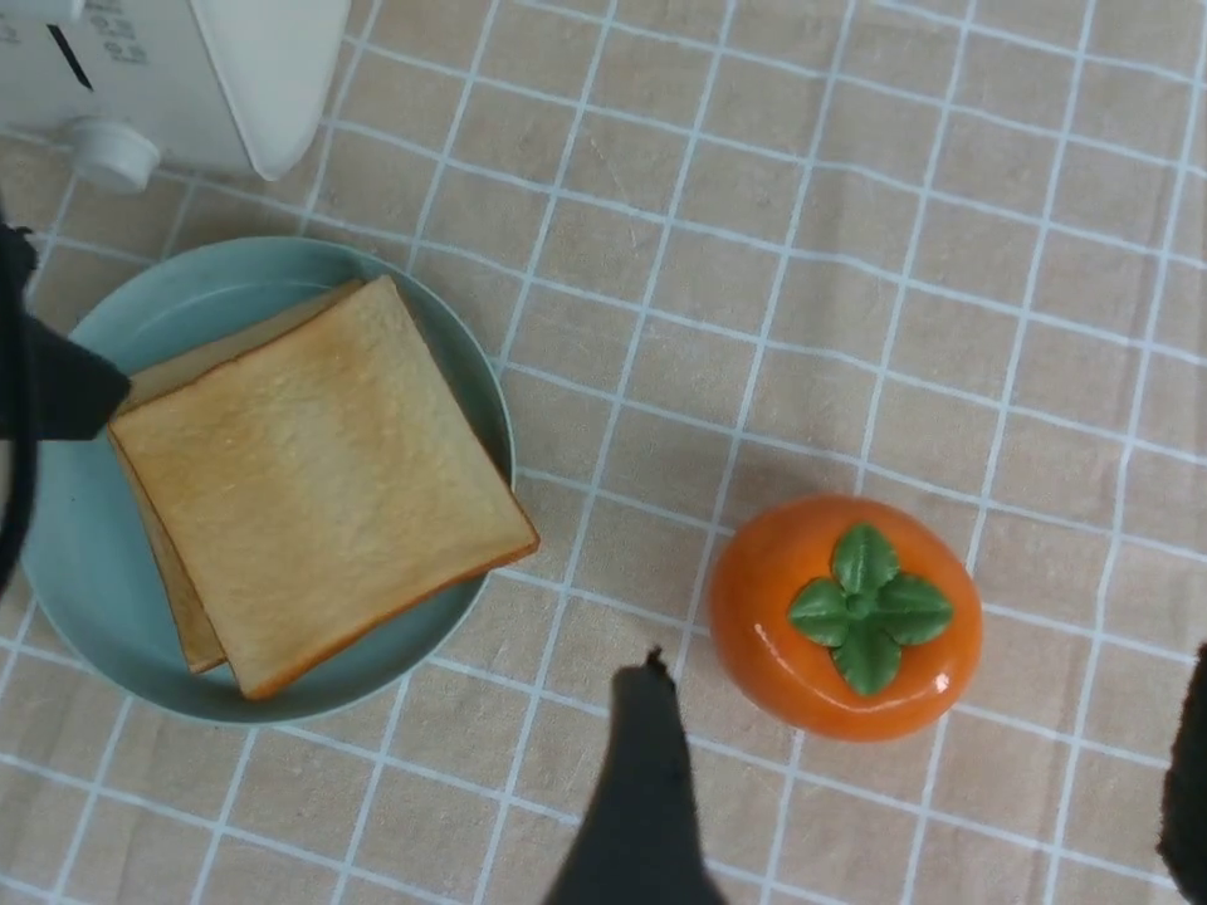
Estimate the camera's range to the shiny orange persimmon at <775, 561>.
About 37.2 cm from the camera.

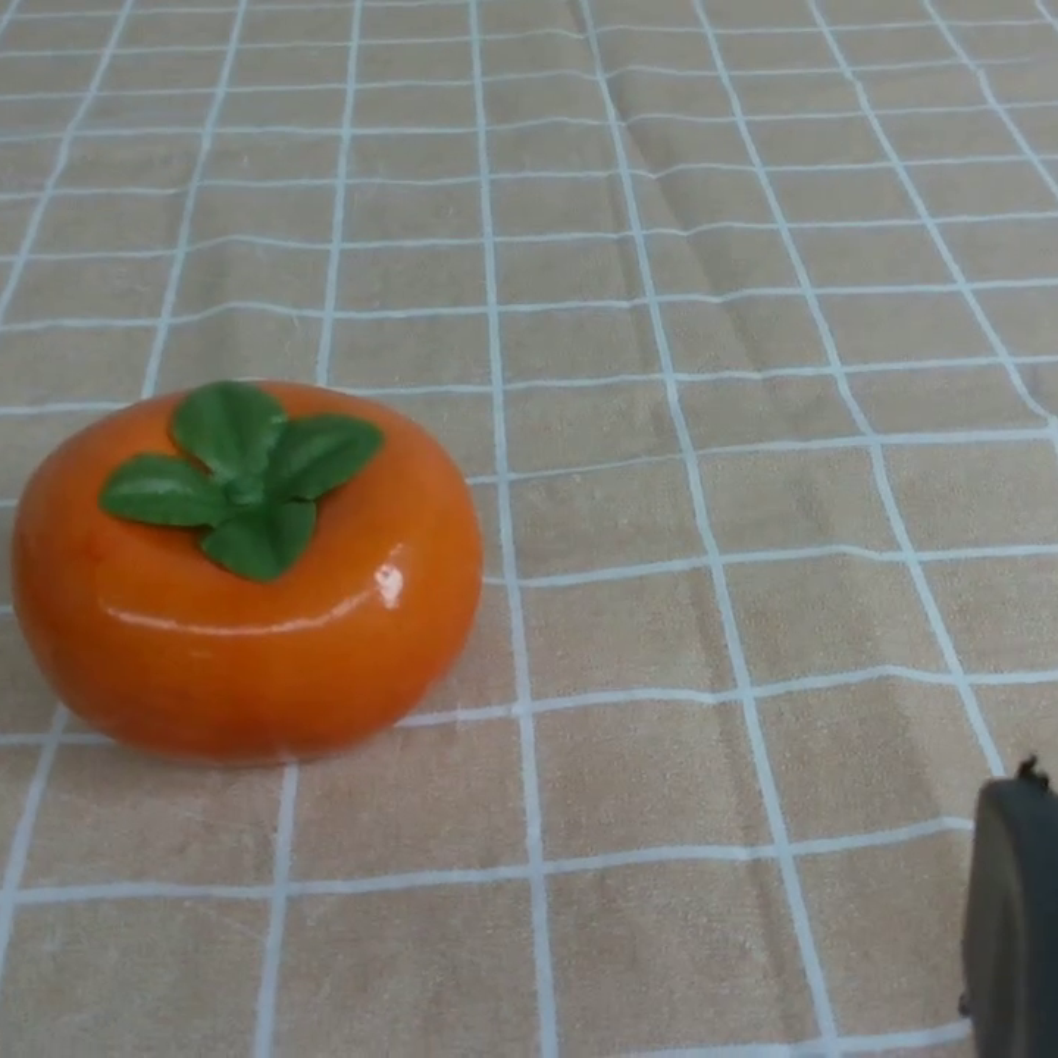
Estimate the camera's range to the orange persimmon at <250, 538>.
About 23.9 cm from the camera.

